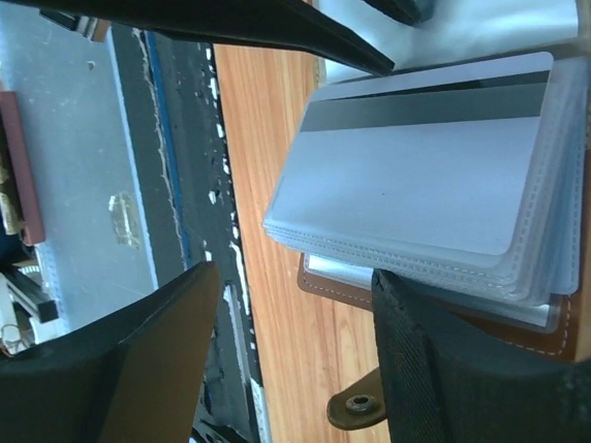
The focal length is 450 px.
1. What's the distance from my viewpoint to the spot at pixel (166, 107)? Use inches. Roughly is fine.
11 in
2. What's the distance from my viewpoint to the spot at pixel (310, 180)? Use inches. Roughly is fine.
6 in
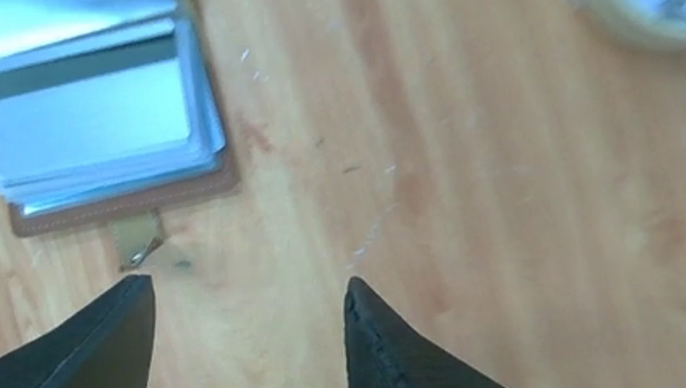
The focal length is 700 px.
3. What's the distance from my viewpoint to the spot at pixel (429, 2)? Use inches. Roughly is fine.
12 in
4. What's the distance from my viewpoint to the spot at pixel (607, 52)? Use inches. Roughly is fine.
12 in
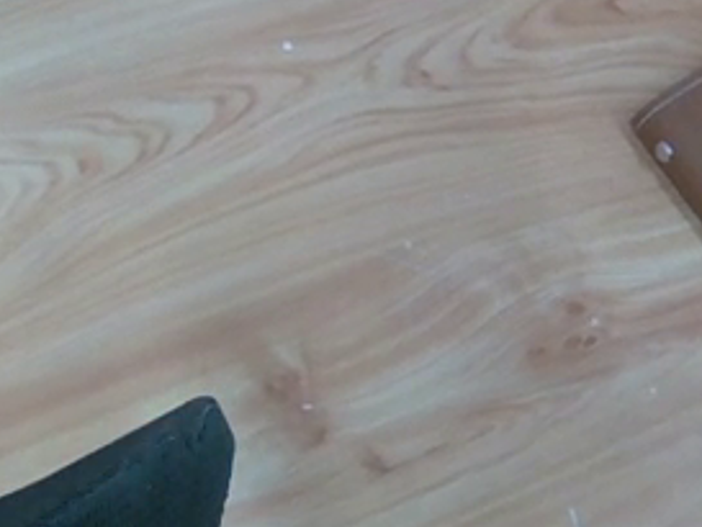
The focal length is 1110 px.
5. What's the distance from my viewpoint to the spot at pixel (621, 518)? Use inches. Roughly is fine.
13 in
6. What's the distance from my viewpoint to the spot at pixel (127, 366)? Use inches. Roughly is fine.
14 in
